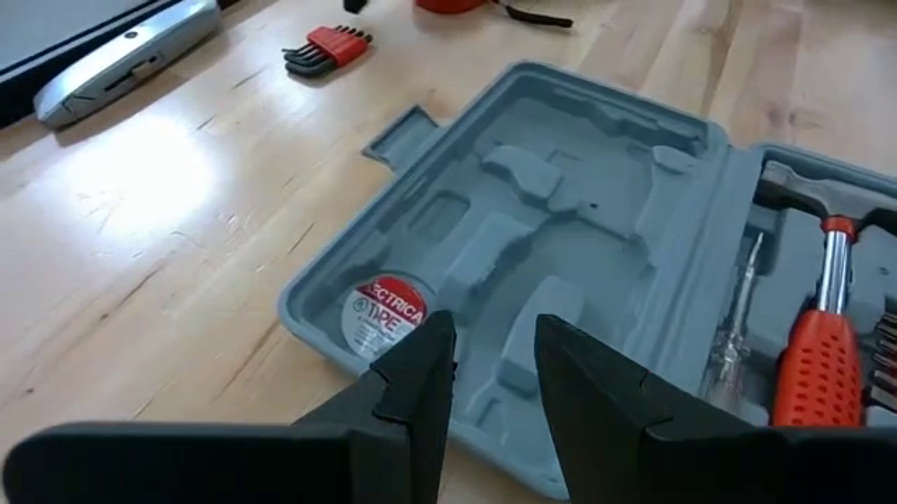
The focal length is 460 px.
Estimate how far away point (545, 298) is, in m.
0.18
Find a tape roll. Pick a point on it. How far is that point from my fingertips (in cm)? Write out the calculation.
Where the fingertips would meet: pixel (494, 335), depth ≈ 11.0 cm
Tape roll: pixel (381, 315), depth ≈ 18.5 cm
Forward = object depth − fingertip depth = 18.5 − 11.0 = 7.5 cm
Right of the fingertips ≈ -3.9 cm
Down from the fingertips ≈ 0.5 cm
Straight-line distance = √(forward² + right² + down²) = √(7.5² + (-3.9)² + 0.5²) = 8.5 cm
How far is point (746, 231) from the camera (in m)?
0.20
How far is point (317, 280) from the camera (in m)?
0.19
